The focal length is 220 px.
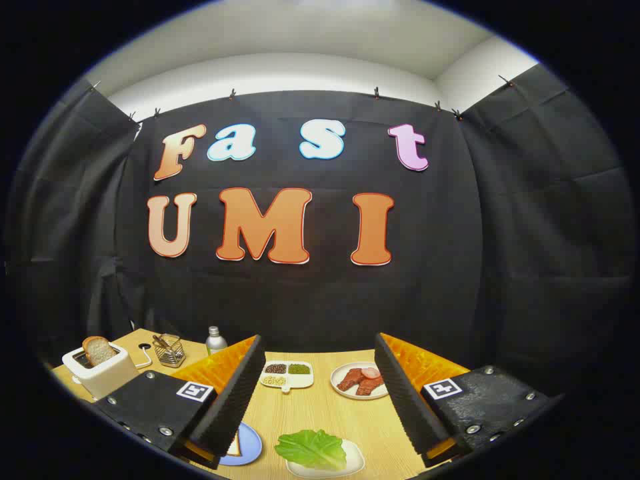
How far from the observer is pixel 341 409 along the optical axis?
0.367m

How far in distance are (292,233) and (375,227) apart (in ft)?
0.977

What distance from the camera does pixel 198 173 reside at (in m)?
0.772

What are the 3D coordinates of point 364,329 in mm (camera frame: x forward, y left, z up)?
(765, -171, -391)

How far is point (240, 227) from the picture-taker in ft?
2.495

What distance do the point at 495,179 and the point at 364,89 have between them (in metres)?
0.779

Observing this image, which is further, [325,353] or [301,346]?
[301,346]

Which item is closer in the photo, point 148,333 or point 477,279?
point 148,333

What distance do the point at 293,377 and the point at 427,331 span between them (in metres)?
0.585

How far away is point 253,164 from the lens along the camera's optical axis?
0.774m

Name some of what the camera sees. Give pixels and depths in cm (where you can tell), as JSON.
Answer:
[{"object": "white tray", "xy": [355, 460]}, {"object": "blue plate", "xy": [245, 443]}, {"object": "metal bottle", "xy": [215, 340], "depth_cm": 46.5}, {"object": "leafy greens", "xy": [311, 447]}, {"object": "light wooden table", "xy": [321, 407], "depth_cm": 37.7}, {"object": "small wire basket", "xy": [170, 350]}]

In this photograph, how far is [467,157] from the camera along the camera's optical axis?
792 millimetres

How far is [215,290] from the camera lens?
759mm

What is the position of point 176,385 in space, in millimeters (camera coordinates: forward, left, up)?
(56, 62, -71)

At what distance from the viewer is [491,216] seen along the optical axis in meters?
0.727

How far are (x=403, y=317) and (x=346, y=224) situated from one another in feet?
1.569

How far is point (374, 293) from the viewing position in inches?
30.35
